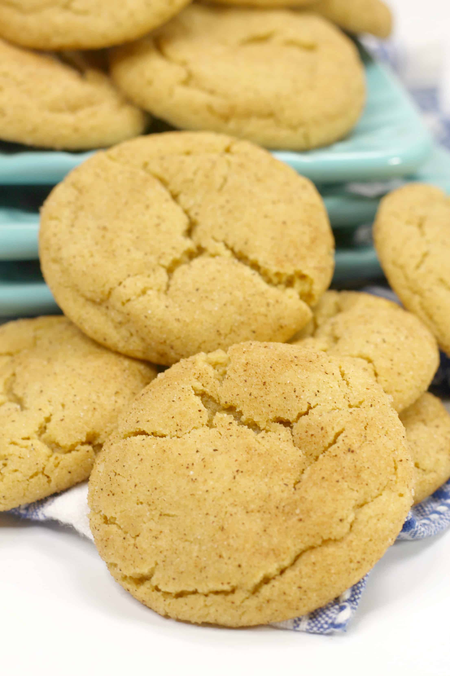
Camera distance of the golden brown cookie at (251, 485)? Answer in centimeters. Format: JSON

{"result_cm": 20.8}

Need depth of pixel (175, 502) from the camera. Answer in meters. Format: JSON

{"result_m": 0.208}

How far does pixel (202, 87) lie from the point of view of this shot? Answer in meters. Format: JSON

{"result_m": 0.280}

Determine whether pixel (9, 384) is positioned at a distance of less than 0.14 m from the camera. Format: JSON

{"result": false}

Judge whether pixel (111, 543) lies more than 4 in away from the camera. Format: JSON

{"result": true}

